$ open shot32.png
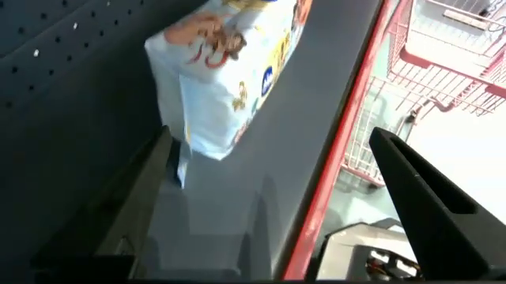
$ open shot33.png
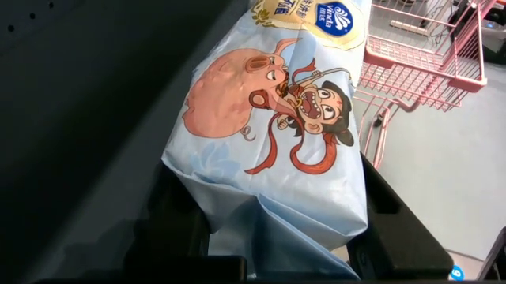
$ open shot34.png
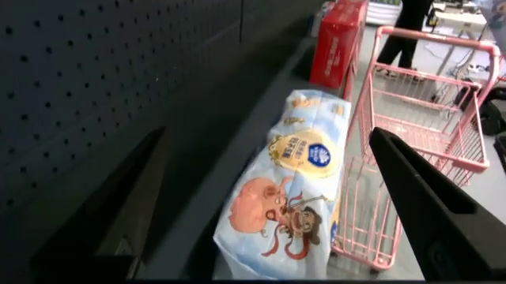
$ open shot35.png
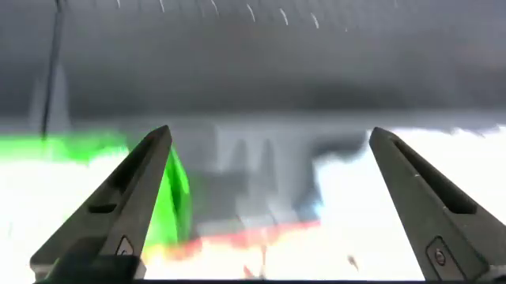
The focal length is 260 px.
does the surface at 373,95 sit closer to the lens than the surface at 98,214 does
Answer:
nope
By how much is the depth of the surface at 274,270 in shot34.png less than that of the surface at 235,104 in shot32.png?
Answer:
0.032 meters
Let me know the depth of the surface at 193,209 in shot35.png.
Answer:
0.268 meters
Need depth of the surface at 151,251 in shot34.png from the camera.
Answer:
0.258 meters
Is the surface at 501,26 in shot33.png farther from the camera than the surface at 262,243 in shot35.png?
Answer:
yep
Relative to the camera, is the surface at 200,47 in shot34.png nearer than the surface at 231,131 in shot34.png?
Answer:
nope
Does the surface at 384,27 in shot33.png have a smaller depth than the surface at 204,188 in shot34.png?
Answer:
nope
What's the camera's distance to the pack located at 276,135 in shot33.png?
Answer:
0.085 meters
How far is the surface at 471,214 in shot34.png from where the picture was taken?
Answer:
0.078 meters
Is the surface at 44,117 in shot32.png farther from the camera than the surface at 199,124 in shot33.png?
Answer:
yep
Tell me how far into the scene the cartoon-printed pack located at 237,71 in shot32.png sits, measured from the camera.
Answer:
0.175 meters
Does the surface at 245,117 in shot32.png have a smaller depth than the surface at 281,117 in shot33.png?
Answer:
nope
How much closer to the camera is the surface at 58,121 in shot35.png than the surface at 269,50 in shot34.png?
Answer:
0.412 meters
